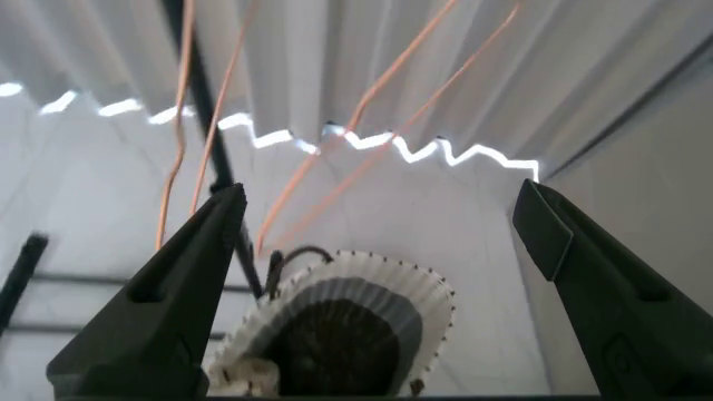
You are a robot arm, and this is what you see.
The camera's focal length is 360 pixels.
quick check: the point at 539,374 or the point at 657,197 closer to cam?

That's the point at 657,197.

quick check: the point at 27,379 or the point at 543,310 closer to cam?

That's the point at 27,379.

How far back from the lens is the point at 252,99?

About 47.1 inches from the camera.

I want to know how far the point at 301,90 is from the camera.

That's 46.1 inches.

